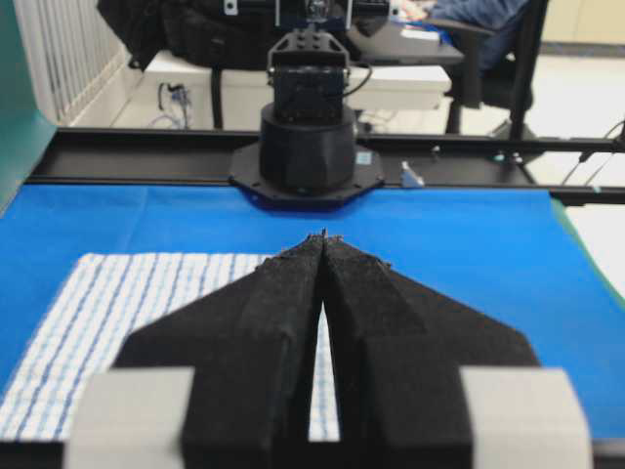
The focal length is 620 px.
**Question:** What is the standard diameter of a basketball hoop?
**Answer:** 18 inches (about 46 centimetres)

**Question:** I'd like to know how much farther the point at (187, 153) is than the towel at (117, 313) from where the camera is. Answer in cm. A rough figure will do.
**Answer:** 31

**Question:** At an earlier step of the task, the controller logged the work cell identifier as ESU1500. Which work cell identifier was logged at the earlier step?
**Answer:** ESU1500

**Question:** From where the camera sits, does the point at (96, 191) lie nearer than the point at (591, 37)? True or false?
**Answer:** True.

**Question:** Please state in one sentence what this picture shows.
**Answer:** The picture shows a black gripper with pale pads above a blue work surface, on which a striped cloth lies, with black robotic equipment mounted behind it.

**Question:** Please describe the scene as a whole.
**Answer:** A black gripper extends over a blue work surface, partly covering a cloth with white and blue stripes. A black mechanical assembly on a round base stands at the rear of the surface, attached near a dark metal rail. Beyond it are a white surface, some cables, a dark chair and part of a person in blue clothing.

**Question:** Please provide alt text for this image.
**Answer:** A dark gripper over a blue table with a white-and-blue striped cloth.

